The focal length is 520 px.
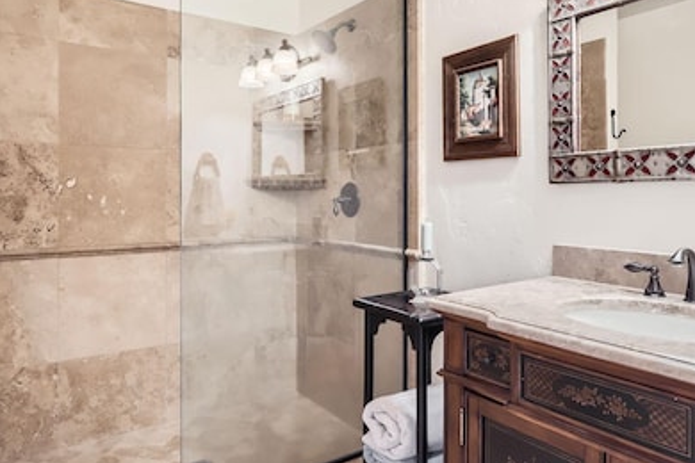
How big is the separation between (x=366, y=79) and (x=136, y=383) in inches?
73.1

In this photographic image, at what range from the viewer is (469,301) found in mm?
1330

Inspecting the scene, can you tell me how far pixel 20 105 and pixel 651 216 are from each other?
2.53 meters

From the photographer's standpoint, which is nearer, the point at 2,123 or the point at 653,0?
the point at 653,0

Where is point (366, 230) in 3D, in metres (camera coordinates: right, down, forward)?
(0.09, -0.01, 2.34)

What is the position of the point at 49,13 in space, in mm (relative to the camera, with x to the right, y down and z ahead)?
(-1335, -990, 2375)

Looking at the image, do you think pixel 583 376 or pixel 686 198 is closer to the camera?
pixel 583 376

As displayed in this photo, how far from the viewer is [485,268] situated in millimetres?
1970

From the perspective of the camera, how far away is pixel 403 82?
7.57ft

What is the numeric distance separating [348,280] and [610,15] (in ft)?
4.74

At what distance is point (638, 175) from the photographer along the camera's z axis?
1418mm

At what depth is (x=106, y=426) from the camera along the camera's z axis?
264 cm

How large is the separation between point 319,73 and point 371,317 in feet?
3.42

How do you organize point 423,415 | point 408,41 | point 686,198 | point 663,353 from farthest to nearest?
point 408,41
point 423,415
point 686,198
point 663,353

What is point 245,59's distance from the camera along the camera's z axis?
196cm

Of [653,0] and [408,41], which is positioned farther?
[408,41]

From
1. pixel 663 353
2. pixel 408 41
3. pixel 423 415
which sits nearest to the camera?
pixel 663 353

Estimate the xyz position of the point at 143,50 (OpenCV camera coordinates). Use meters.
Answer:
(-1.01, -0.91, 2.60)

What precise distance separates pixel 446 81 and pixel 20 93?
1.86 m

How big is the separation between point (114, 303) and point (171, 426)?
67cm

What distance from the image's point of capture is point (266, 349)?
2217 mm

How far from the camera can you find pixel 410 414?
1677 mm

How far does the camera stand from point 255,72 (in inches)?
78.5
